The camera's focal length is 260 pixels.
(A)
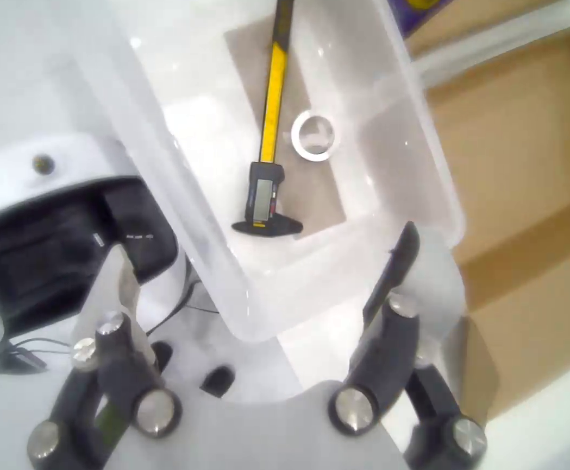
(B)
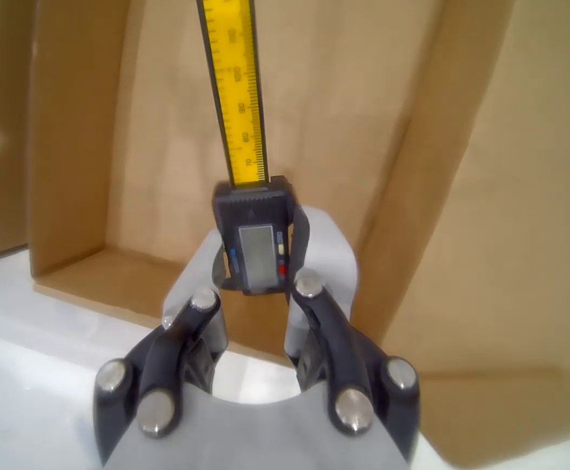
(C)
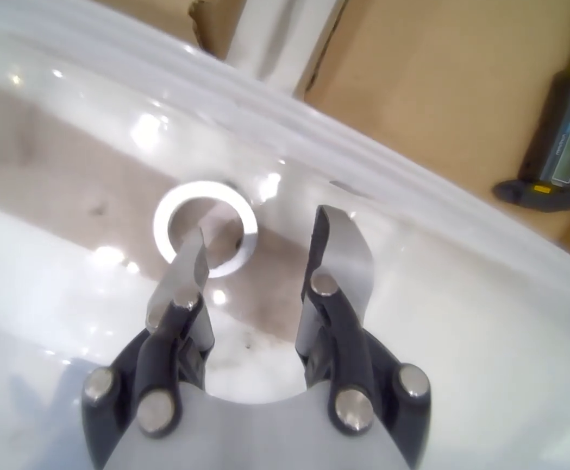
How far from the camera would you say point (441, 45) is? 12.7 cm or so.
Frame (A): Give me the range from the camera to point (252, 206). It's about 25.8 cm away.
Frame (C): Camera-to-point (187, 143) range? 12.3 cm.
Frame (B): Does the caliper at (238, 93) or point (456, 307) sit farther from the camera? Point (456, 307), by depth.
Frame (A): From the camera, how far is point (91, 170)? That's 58.6 cm.
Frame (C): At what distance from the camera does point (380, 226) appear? Approximately 15.7 cm.
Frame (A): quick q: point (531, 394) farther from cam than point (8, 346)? no
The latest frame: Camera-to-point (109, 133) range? Estimated at 11.5 cm.
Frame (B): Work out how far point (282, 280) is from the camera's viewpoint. 12.1 cm or so.
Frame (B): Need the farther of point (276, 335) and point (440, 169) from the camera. Point (276, 335), by depth.
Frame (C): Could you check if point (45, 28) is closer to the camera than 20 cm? yes
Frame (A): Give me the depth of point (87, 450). Roughly 5.9 cm.
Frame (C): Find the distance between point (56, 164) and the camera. Roughly 11.5 cm from the viewpoint.
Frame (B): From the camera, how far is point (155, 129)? I'd say 17.9 cm.
